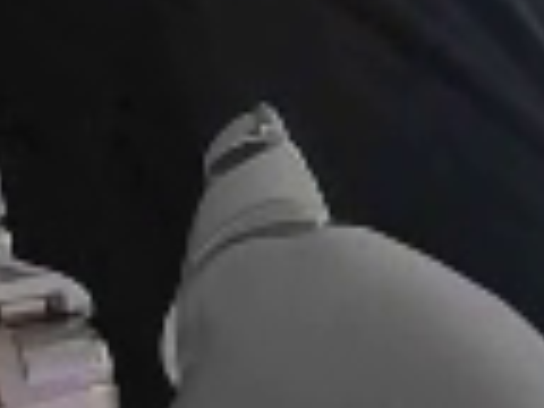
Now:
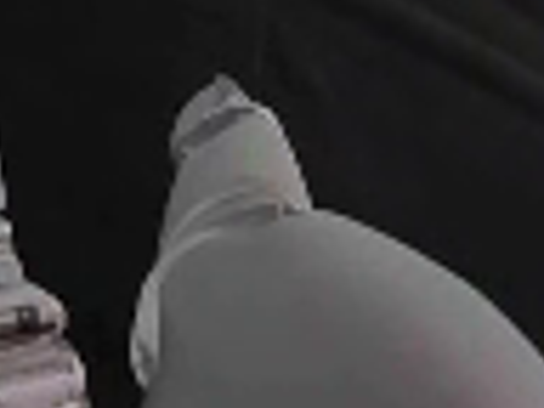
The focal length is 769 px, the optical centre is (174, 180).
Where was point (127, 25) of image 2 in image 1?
out of view
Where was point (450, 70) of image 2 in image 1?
out of view
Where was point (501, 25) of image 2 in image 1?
out of view
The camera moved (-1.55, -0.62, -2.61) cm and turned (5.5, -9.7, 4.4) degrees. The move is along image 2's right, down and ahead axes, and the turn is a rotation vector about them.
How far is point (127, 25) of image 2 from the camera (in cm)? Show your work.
Match in image 1: out of view, so can't triangulate
Depth ≈ 96.7 cm
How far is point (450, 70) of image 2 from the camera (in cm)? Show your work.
Match in image 1: out of view, so can't triangulate
Depth ≈ 114.2 cm
